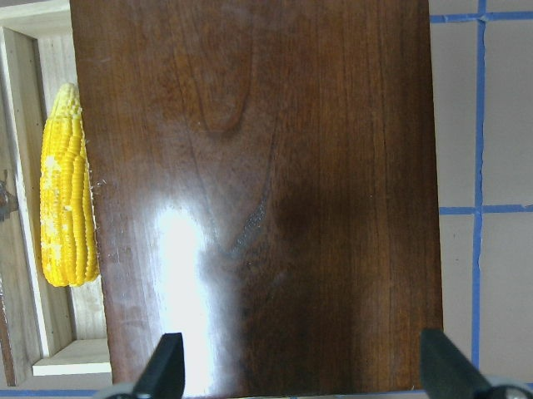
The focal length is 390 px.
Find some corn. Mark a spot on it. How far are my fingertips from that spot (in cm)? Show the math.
Where the fingertips would meet: pixel (298, 339), depth ~ 16.0 cm
Corn: pixel (67, 200), depth ~ 34.7 cm
Ahead = object depth - fingertip depth = 34.7 - 16.0 = 18.7 cm
Right of the fingertips ~ -19.3 cm
Down from the fingertips ~ -5.8 cm
Distance = sqrt(ahead**2 + right**2 + down**2) = sqrt(18.7**2 + (-19.3)**2 + (-5.8)**2) = 27.5 cm
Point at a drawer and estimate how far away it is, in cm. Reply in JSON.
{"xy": [25, 125], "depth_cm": 36.7}
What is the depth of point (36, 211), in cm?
36.7
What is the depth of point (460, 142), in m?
0.482
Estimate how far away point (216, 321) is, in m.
0.295
